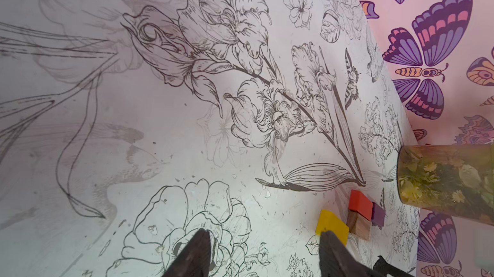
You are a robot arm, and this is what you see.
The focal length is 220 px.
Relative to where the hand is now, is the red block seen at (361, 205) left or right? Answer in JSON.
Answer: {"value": "right"}
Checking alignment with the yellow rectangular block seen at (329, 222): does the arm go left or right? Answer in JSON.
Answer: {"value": "right"}
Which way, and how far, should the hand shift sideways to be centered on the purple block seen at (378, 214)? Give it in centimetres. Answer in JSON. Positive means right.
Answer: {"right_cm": 20.7}
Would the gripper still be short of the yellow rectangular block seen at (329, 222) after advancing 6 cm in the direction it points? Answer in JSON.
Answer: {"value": true}
